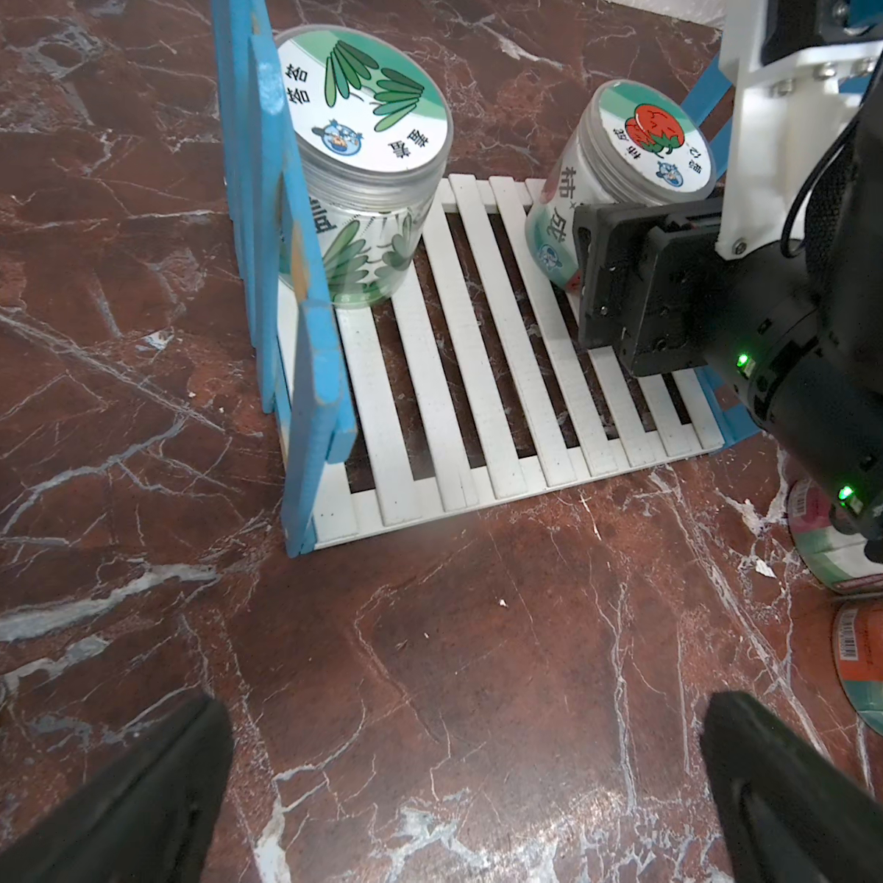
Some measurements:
Lining up with the smaller tomato jar @ (638,151) — what's the left/right and up/down move for the gripper?
A: left by 9.3 centimetres, down by 9.7 centimetres B: left by 9.3 centimetres, up by 9.7 centimetres C: right by 9.3 centimetres, down by 9.7 centimetres D: right by 9.3 centimetres, up by 9.7 centimetres
=> D
What forward advance puts the fingertips level with the smaller tomato jar @ (638,151)?
A: 11.1 centimetres B: 5.1 centimetres C: 24.0 centimetres
=> C
